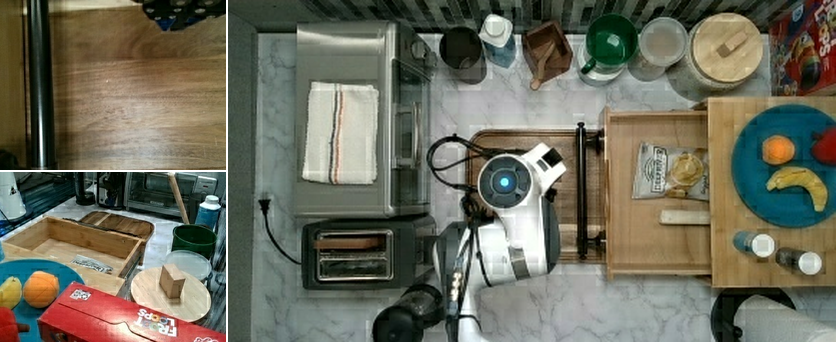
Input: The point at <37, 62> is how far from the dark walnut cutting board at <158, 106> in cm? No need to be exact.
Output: 15 centimeters
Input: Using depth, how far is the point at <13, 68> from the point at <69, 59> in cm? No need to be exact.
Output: 7 centimeters
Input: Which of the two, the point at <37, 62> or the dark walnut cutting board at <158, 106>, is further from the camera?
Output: the dark walnut cutting board at <158, 106>
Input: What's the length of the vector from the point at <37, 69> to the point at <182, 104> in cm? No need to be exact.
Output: 17 centimeters
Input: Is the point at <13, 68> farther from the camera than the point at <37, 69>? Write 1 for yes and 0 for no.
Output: 1
